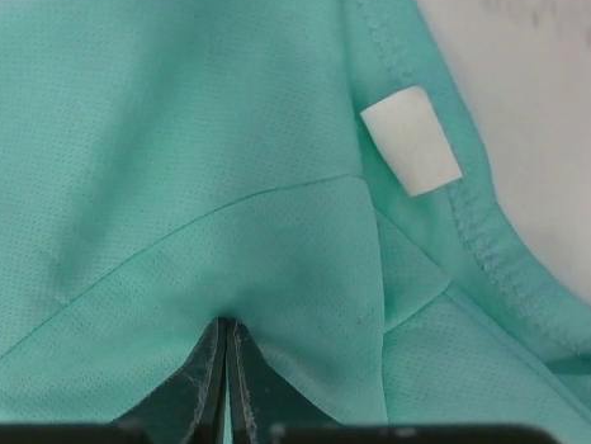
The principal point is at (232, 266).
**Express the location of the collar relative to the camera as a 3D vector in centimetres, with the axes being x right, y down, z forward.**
[8.1, 0.1, 13.7]

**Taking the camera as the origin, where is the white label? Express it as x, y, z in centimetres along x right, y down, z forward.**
[4.7, -3.3, 13.3]

